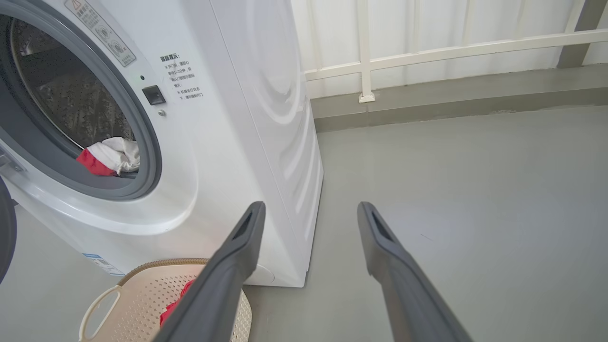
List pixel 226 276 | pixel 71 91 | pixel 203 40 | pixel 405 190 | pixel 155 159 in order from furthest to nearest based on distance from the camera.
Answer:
pixel 405 190, pixel 71 91, pixel 155 159, pixel 203 40, pixel 226 276

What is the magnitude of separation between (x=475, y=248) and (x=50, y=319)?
1.188m

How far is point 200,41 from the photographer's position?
0.755 ft

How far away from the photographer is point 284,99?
464 millimetres

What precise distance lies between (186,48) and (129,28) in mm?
61

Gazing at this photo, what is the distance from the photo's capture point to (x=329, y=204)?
765 millimetres

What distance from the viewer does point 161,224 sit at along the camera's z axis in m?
0.468

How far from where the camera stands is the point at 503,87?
982 mm

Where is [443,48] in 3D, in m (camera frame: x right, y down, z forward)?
(0.631, -0.637, 1.024)

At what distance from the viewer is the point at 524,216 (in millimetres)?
576

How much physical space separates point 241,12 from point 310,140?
40.9cm

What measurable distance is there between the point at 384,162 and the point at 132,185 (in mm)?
775

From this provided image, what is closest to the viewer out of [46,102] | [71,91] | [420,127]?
[46,102]

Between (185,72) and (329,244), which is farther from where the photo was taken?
(329,244)

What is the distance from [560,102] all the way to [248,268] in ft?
4.547

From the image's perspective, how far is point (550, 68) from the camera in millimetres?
1043

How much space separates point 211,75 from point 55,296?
37.73 inches

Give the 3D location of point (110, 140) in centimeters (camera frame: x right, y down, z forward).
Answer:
(-40.7, -10.6, 48.5)

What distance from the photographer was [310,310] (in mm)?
519

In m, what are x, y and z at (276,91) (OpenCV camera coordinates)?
(-0.049, -0.180, 0.427)

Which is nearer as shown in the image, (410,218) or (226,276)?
(226,276)

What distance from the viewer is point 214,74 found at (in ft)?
0.823

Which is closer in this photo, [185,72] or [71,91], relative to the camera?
[185,72]
